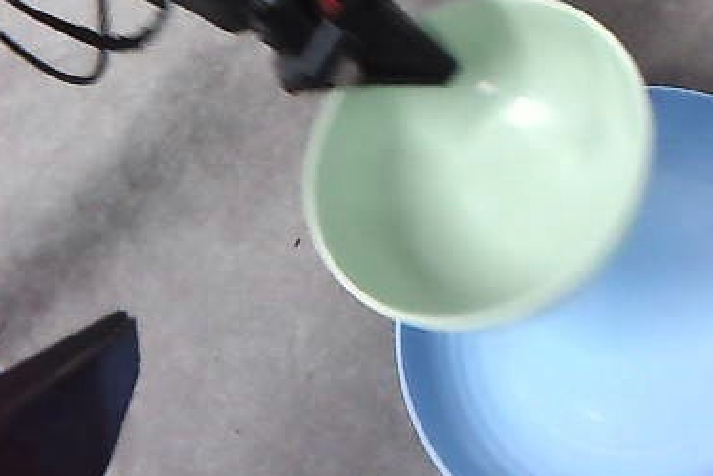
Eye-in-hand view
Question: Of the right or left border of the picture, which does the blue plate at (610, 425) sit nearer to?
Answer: right

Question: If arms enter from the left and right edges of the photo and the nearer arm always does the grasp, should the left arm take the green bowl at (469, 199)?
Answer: no

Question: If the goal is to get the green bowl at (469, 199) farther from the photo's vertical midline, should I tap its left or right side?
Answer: left

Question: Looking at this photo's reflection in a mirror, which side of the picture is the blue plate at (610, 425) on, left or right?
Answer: left

